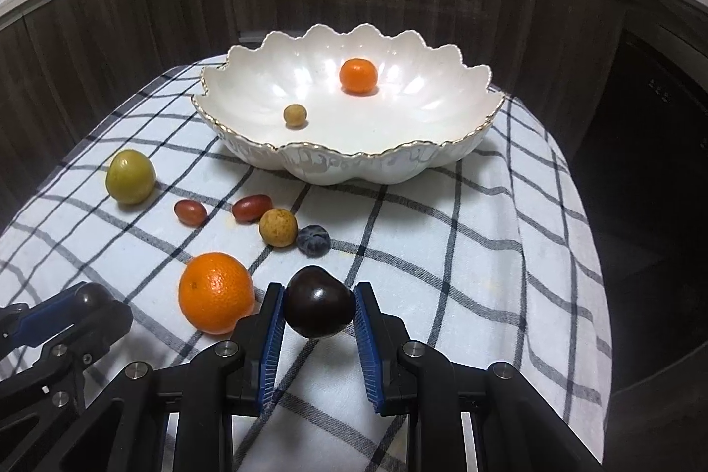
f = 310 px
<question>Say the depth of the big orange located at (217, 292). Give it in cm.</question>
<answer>Approximately 15 centimeters.</answer>
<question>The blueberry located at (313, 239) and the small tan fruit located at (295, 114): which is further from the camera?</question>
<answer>The small tan fruit.</answer>
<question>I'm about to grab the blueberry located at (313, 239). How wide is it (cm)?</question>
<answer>Approximately 2 centimeters.</answer>
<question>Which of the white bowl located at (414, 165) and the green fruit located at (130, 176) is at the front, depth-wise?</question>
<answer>The white bowl.</answer>
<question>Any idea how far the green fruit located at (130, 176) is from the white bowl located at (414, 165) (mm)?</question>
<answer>Approximately 218 millimeters.</answer>
